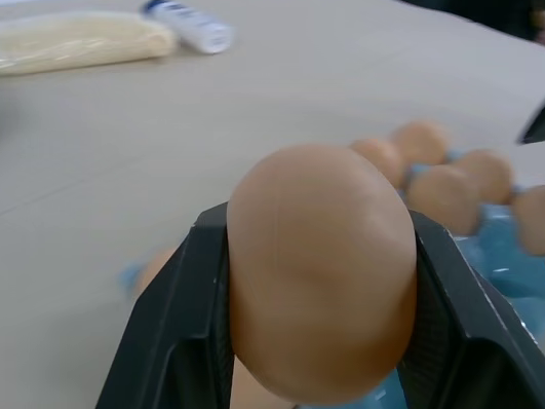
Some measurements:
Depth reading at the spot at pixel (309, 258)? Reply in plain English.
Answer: The camera is separated from the spot at pixel (309, 258) by 2.6 inches.
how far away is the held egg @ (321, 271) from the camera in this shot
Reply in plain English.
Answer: The scene depth at the held egg @ (321, 271) is 2.6 inches.
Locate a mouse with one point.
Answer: I don't see any mouse in this image.
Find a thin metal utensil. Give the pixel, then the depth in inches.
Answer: I can't tell, because I don't see any thin metal utensil.
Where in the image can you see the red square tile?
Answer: There isn't a red square tile in this view.
